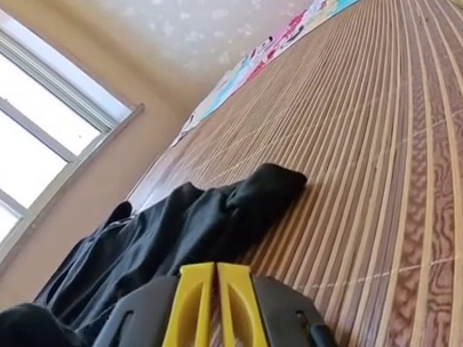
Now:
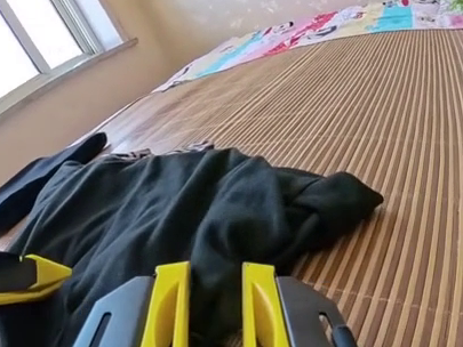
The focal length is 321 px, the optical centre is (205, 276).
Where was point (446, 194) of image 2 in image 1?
[368, 151]
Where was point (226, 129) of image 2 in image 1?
[208, 166]
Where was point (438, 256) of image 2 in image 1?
[350, 220]
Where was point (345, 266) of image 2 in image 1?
[267, 262]
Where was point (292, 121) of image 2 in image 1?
[254, 138]
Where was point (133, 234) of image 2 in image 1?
[112, 287]
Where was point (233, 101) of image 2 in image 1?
[218, 136]
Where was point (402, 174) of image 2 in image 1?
[331, 149]
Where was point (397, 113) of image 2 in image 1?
[336, 90]
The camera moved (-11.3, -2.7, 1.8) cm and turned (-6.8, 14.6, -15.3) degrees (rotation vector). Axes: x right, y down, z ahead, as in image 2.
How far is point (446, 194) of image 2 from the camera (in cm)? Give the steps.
Match in image 1: (368, 151)
Lens distortion: too large to triangulate
Depth by eye: about 22.8 cm
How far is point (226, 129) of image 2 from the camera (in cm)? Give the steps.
Match in image 1: (208, 166)
Lens distortion: too large to triangulate
Depth by eye: about 54.2 cm
